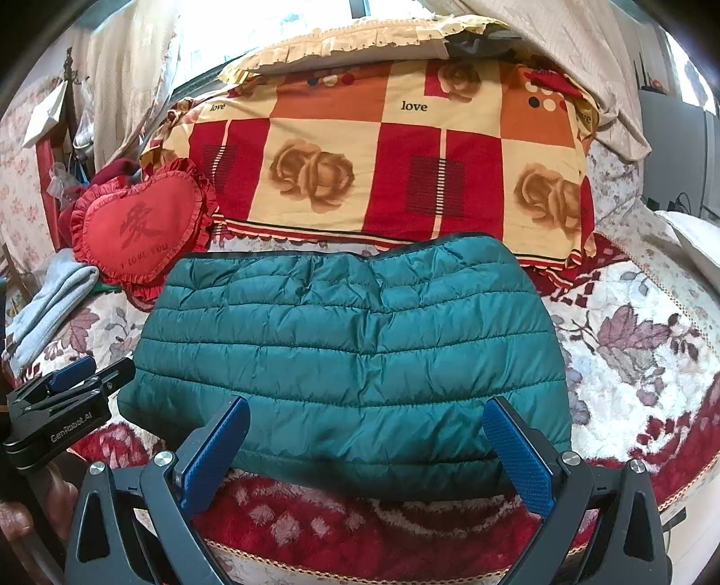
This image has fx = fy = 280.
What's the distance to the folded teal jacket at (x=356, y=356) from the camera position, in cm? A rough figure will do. 21 centimetres.
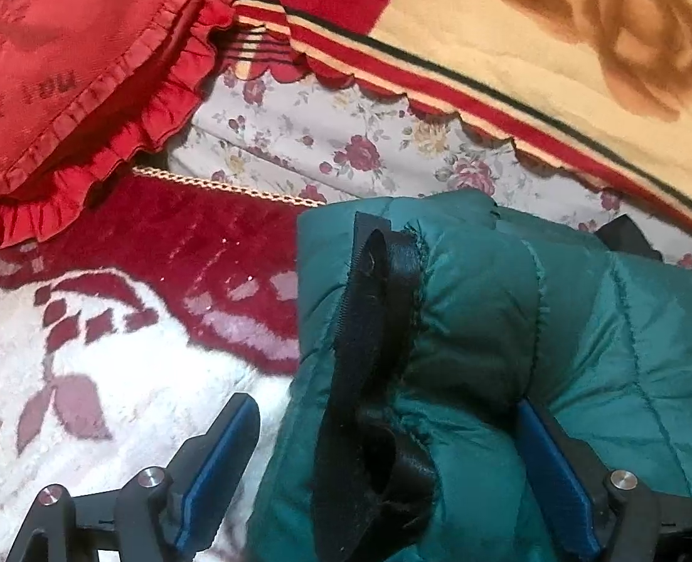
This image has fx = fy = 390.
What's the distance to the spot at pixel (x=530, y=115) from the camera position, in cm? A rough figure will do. 21 centimetres.
